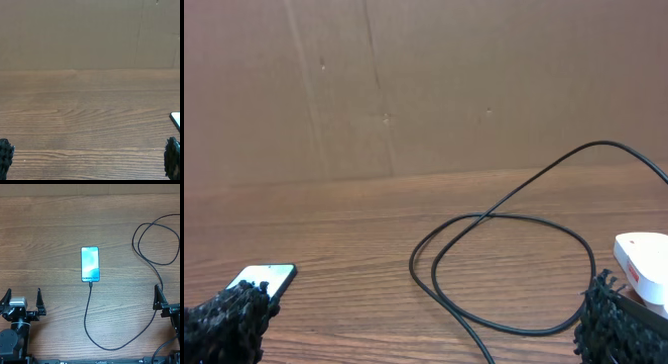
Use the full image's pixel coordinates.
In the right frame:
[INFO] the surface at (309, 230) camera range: 51.3 cm.
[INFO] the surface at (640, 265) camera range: 28.2 cm.
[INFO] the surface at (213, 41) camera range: 60.9 cm.
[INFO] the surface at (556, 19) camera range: 50.9 cm.
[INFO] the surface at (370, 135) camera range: 63.9 cm.
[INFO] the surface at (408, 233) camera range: 47.2 cm.
